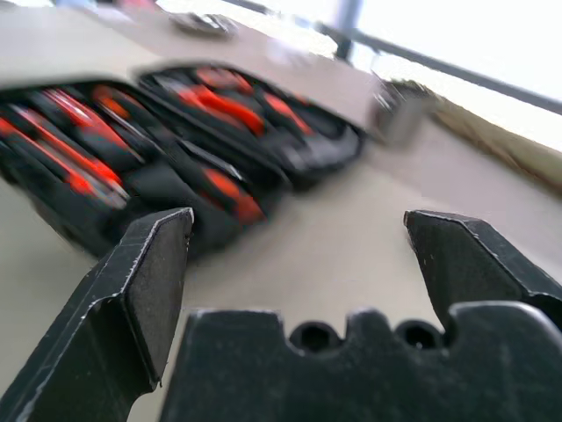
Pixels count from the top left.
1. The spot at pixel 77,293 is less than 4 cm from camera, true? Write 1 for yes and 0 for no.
0
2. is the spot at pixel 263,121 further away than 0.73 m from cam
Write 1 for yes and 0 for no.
0
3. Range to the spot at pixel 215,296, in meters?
Roughly 0.200 m from the viewpoint.
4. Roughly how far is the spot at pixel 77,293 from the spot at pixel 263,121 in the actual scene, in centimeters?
30.0 cm
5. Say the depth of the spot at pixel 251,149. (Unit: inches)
Looks like 11.5 in.
